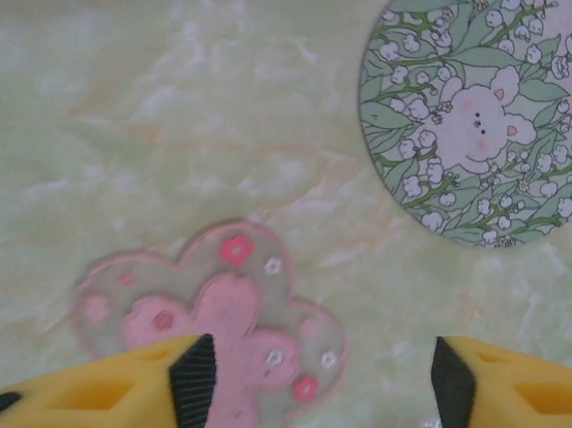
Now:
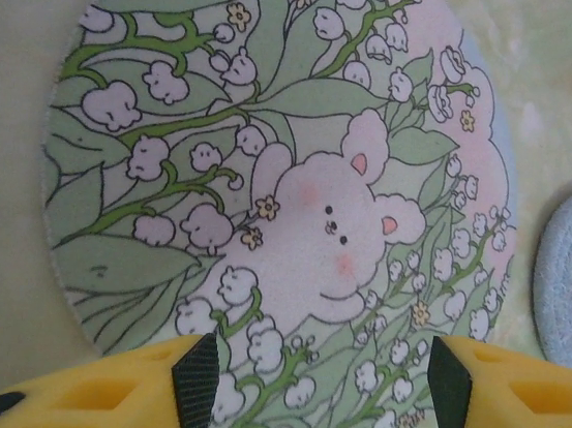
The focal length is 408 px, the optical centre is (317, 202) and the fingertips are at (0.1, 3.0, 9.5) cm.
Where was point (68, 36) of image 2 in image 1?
[377, 22]
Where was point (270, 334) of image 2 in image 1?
[438, 166]
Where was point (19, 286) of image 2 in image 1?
[348, 115]
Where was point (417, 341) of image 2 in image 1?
[518, 200]
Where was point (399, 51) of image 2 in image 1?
[536, 34]
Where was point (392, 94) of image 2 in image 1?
[526, 59]
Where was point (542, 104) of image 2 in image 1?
out of view
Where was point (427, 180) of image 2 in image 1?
[542, 111]
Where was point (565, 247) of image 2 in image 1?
out of view
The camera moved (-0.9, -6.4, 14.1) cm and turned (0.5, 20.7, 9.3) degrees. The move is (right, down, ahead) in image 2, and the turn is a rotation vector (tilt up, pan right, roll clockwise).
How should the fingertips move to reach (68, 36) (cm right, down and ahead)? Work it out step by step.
Match in image 1: (377, 22)
Lens distortion: small
Without the rotation = (377, 22) rotated by (-0.5, -20.7, -9.3) degrees = (198, 26)
Parallax in x = 198 - 68 = 130 px
Pixels from centre = 198 - 317 = -119 px
Depth = (focal length · move right - pixels from centre · move ahead) / parallax = (408 · (-0.9) - (-119) · 14.1) / 130 = (-367.2 - (-1677.9)) / 130 = 1310.7 / 130 = 10.1 cm
Right of the camera = (x - centre x) · depth / focal length = (68 - 317) · 10.1 / 408 = -6.2 cm
Down from the camera = (y - centre y) · depth / focal length = (36 - 202) · 10.1 / 408 = -4.1 cm
From the fingertips = (right, down, depth) - fingertips = (-6.2, -4.1, 10.1) - (0.1, 3.0, 9.5) = (-6.3, -7.1, 0.6) cm
Between the fingers? no
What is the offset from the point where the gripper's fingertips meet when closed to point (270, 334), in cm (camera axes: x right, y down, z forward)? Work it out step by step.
Match in image 1: (438, 166)
Lens distortion: small
Without the rotation = (438, 166) rotated by (-0.5, -20.7, -9.3) degrees = (281, 164)
Parallax in y = 164 - 334 = -170 px
Pixels from centre = 164 - 202 = -38 px
Depth = (focal length · move down - pixels from centre · move ahead) / parallax = (408 · (-6.4) - (-38) · 14.1) / (-170) = (-2611.2 - (-535.8)) / (-170) = -2075.4 / (-170) = 12.2 cm
Right of the camera = (x - centre x) · depth / focal length = (270 - 317) · 12.2 / 408 = -1.4 cm
Down from the camera = (y - centre y) · depth / focal length = (334 - 202) · 12.2 / 408 = 3.9 cm
From the fingertips = (right, down, depth) - fingertips = (-1.4, 3.9, 12.2) - (0.1, 3.0, 9.5) = (-1.5, 0.9, 2.7) cm
Between the fingers? no
